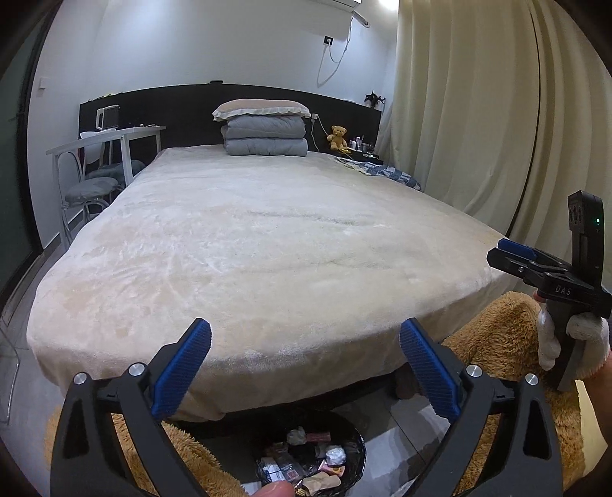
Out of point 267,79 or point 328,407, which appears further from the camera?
point 267,79

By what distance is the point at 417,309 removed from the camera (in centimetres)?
36.7

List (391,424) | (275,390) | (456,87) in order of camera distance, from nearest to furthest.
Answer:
(275,390), (391,424), (456,87)

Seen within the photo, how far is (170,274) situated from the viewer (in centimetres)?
31.0

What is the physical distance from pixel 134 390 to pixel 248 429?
578 mm

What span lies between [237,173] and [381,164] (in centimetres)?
170.7

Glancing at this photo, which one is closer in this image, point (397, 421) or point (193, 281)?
point (193, 281)

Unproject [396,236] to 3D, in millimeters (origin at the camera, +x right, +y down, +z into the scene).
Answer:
(209, -44, 527)

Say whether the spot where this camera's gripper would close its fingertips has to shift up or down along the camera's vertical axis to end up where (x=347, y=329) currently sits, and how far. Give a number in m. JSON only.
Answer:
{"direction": "down", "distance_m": 0.066}

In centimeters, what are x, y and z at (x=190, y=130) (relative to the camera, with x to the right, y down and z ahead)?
(-99.3, -106.0, 162.8)

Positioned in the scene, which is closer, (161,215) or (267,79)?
(161,215)

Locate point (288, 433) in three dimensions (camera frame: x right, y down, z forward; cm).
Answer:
(-4.9, 46.2, 48.4)

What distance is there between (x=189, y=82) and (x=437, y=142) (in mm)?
2085

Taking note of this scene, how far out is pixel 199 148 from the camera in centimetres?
157.1

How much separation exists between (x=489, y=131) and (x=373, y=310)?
1.49 m

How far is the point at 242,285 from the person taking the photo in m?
0.32

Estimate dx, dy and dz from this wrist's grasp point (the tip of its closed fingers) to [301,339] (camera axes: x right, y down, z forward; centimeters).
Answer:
(-0.7, 6.9, 15.1)

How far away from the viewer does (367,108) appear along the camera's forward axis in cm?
211.5

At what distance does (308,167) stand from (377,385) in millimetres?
986

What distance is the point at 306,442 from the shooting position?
0.47 meters

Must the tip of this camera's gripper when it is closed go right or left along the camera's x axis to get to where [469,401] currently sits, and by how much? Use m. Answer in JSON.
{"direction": "right", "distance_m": 0.055}

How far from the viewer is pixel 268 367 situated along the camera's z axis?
26.0cm

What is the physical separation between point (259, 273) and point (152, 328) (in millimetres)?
179

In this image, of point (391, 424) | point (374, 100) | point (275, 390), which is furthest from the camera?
point (374, 100)

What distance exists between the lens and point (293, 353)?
27.2cm

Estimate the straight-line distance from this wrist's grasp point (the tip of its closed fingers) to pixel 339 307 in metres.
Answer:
0.21

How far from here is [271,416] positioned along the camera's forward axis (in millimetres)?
474
